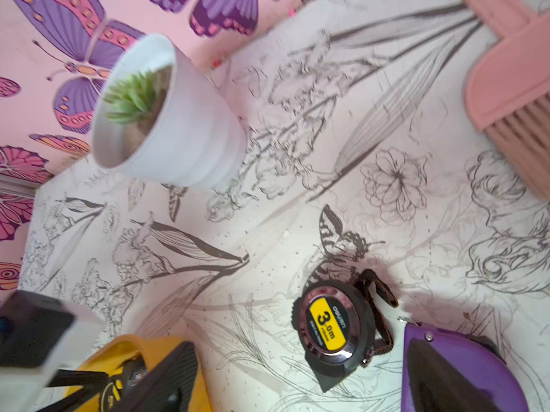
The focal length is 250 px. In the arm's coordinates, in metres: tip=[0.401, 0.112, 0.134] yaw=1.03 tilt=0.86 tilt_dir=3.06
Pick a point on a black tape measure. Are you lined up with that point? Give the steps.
Black tape measure: pixel (338, 319)
Going straight down, the gripper lands at: (361, 328)
Error right in the picture ~ -0.017 m
Error up in the picture ~ 0.005 m
Picture right, in the arm's axes = (cos(yaw), sin(yaw)) = (cos(1.03), sin(1.03)) = (0.515, 0.857)
Picture up, in the arm's axes = (-sin(yaw), cos(yaw)) = (-0.857, 0.515)
Move = error right * picture right + error up * picture up = -0.017 * (0.515, 0.857) + 0.005 * (-0.857, 0.515) = (-0.013, -0.012) m
New position = tip + move = (0.401, 0.112) + (-0.013, -0.012) = (0.388, 0.100) m
Distance to move = sqrt((-0.013)**2 + (-0.012)**2) = 0.018 m
Lined up (within 0.02 m)? 0.018 < 0.02, so yes
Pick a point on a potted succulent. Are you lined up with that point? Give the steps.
Potted succulent: pixel (169, 134)
Going straight down, the gripper lands at: (361, 328)
Error right in the picture ~ -0.135 m
Error up in the picture ~ 0.139 m
Picture right, in the arm's axes = (cos(yaw), sin(yaw)) = (cos(1.03), sin(1.03)) = (0.515, 0.857)
Picture up, in the arm's axes = (-sin(yaw), cos(yaw)) = (-0.857, 0.515)
Move = error right * picture right + error up * picture up = -0.135 * (0.515, 0.857) + 0.139 * (-0.857, 0.515) = (-0.189, -0.044) m
New position = tip + move = (0.401, 0.112) + (-0.189, -0.044) = (0.212, 0.068) m
Distance to move = sqrt((-0.189)**2 + (-0.044)**2) = 0.194 m
Lined up (within 0.02 m)? 0.194 >= 0.02, so no
